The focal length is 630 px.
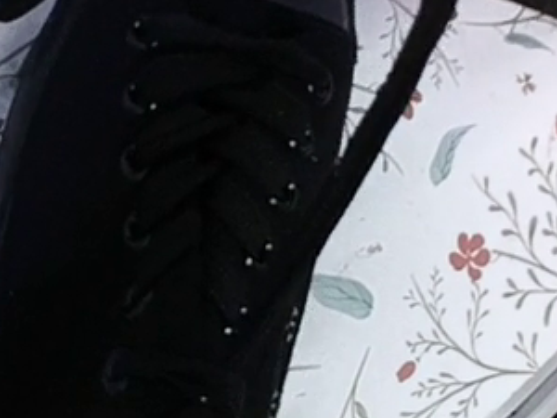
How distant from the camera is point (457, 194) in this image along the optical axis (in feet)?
0.74

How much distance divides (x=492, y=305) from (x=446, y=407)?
42 millimetres

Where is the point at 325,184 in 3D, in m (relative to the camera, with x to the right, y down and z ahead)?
(0.011, -0.006, 0.145)

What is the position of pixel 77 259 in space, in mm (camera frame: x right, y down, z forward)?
(-41, 10, 126)

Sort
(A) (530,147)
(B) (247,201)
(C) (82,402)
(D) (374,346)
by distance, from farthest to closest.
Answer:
(A) (530,147) → (D) (374,346) → (B) (247,201) → (C) (82,402)

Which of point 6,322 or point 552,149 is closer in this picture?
point 6,322

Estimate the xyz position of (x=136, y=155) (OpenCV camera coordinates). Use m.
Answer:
(-0.030, -0.012, 0.133)

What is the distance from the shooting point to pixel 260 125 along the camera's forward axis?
0.14 m

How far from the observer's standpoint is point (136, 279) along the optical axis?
0.12 metres

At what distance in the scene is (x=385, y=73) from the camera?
21.9cm

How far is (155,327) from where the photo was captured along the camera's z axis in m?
0.12

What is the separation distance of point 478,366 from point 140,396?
14.7 centimetres

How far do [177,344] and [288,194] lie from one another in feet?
0.13

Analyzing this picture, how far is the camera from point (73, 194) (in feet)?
0.43

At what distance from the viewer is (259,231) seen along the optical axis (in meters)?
0.13

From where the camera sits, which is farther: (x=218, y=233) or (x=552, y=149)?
(x=552, y=149)

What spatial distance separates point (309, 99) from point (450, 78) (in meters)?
0.10

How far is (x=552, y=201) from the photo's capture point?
9.70 inches

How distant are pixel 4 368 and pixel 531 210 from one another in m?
0.20

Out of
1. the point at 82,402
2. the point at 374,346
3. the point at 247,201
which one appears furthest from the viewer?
the point at 374,346

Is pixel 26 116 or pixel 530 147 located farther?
pixel 530 147

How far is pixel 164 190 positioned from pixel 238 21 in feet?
0.15

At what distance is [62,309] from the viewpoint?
12.2 cm
